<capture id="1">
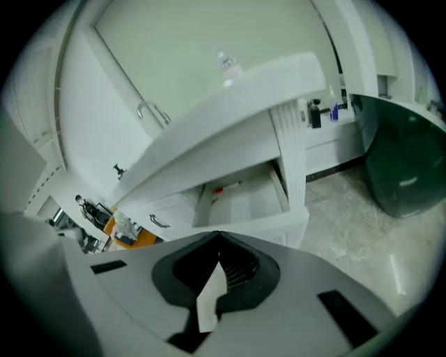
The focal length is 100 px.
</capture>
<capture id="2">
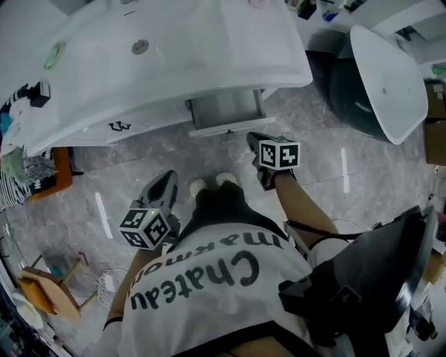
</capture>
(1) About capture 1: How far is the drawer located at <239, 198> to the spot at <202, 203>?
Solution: 12.7 cm
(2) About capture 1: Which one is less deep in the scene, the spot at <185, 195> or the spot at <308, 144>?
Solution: The spot at <185, 195>
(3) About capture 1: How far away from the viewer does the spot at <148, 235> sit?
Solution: 92.7 cm
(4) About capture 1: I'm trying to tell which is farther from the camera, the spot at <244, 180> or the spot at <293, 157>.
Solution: The spot at <244, 180>
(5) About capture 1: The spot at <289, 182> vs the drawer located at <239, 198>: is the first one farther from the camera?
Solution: Nope
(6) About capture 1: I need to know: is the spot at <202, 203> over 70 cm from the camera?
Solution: Nope
